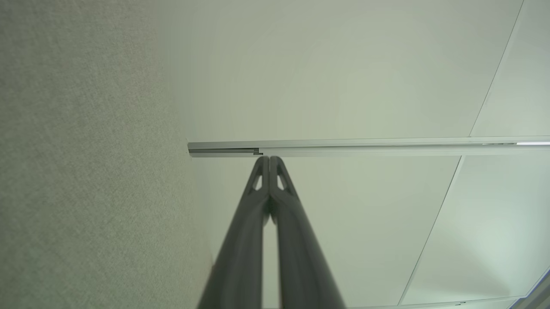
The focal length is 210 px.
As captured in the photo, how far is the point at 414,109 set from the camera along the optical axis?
0.685 m

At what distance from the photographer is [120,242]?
0.696ft

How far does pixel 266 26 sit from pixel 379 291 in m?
1.328

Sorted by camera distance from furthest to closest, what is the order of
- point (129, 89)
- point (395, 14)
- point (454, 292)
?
point (454, 292), point (395, 14), point (129, 89)

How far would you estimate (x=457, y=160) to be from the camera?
0.756 metres

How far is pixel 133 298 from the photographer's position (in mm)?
228

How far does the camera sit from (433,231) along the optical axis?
85.9 cm

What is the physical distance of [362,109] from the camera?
685 mm

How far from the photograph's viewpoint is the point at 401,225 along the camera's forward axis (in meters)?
0.884

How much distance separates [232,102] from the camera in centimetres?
67.3

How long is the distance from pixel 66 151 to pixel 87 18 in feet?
0.399

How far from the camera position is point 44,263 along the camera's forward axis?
139 mm

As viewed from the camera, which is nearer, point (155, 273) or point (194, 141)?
point (155, 273)

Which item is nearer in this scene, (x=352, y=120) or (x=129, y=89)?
(x=129, y=89)

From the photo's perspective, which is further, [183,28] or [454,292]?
[454,292]

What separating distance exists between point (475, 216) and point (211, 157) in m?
1.071

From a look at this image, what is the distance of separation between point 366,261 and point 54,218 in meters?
1.131

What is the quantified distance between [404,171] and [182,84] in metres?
0.832

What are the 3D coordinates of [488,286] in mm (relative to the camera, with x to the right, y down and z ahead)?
(1097, 718, 1007)

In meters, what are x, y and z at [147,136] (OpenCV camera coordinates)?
(-0.163, -0.014, 0.269)

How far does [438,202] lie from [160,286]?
3.230 ft

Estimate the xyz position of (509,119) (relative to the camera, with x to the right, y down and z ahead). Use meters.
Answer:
(0.811, -0.096, 0.690)

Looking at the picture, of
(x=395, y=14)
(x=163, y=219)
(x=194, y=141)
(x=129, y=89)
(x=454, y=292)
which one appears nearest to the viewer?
(x=129, y=89)
